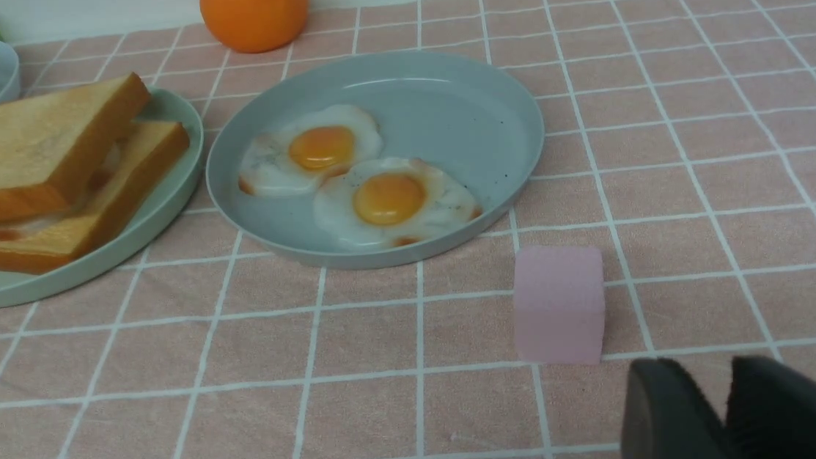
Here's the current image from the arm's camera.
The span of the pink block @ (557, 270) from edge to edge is 36mm.
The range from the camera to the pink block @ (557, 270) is 268mm.
